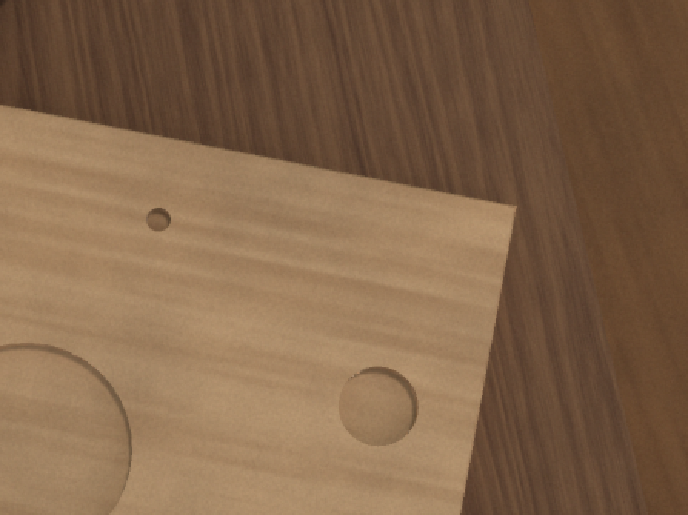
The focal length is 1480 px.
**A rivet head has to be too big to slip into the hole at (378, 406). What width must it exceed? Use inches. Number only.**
0.7

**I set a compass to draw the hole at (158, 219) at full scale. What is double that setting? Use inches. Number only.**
0.2

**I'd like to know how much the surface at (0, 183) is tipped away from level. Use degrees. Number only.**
0

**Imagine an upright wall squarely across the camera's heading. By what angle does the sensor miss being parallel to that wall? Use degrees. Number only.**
78

